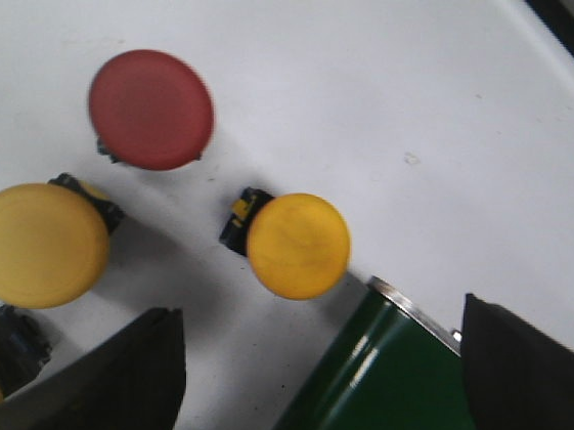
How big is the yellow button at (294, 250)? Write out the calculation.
Physical size ≈ 3.7 cm
Endpoints: (262, 283), (335, 209)
Apparent size = √((335 − 262)² + (283 − 209)²) = 104 px
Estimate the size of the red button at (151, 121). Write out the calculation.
Physical size ≈ 3.8 cm
Endpoints: (151, 50), (151, 169)
Apparent size = 169 − 50 = 119 px
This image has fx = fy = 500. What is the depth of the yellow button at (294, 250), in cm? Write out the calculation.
Depth = focal length × physical size / apparent size = 500 × 3.7 / 104 = 17.8 cm
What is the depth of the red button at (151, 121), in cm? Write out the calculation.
Depth = focal length × physical size / apparent size = 500 × 3.8 / 119 = 16.0 cm
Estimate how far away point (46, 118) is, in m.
0.217
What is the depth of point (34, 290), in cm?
15.0
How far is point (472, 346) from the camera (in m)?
0.117
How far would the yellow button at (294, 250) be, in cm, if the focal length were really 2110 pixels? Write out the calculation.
Depth = focal length × physical size / apparent size = 2110 × 3.7 / 104 = 75.1 cm
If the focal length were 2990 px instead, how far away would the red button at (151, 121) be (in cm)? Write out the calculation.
Depth = focal length × physical size / apparent size = 2990 × 3.8 / 119 = 95.5 cm
